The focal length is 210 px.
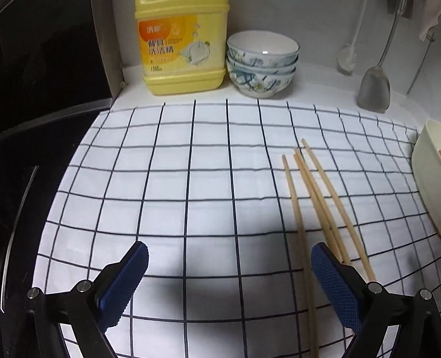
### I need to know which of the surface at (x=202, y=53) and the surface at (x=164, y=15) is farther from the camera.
The surface at (x=202, y=53) lies farther out.

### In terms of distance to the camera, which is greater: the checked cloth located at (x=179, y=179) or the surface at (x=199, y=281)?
The checked cloth located at (x=179, y=179) is more distant.

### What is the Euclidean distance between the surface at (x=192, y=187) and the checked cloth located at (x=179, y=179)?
I'd say 1.8 centimeters.

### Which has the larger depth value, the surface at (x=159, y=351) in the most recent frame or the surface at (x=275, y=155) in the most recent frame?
The farther one is the surface at (x=275, y=155) in the most recent frame.

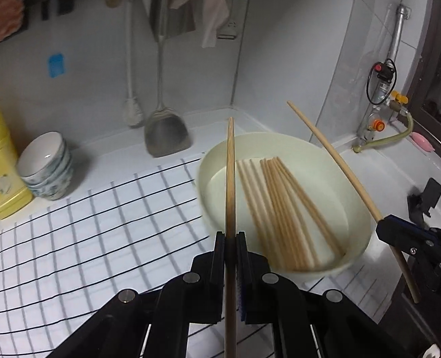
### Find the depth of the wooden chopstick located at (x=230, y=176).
15.4 centimeters, roughly.

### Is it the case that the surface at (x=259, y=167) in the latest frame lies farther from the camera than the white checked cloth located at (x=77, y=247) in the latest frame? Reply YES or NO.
YES.

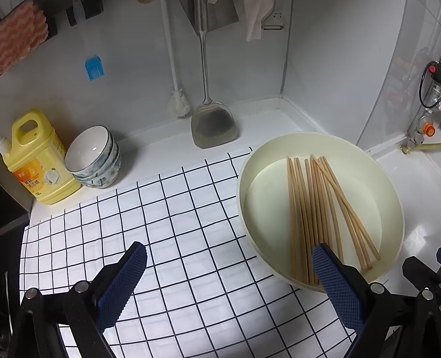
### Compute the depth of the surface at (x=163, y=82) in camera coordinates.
Looks like 39.2 centimeters.

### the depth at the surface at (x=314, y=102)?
Looks like 42.3 centimeters.

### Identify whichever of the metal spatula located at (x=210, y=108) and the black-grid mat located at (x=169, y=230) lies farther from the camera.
Farther: the metal spatula

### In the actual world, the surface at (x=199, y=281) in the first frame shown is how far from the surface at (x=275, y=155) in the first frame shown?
About 17.0 centimeters, straight-line.

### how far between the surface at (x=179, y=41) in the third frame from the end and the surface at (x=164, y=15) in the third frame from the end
5.0 centimeters or so.

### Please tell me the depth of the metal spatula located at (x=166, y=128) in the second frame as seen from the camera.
That's 40.0 centimeters.

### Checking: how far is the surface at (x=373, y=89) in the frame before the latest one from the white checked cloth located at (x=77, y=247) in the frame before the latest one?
Just about 75.5 centimeters.

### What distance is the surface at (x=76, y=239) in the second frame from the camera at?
About 26.8 centimeters from the camera.

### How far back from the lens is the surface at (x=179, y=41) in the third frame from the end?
It's roughly 25.3 centimeters from the lens.

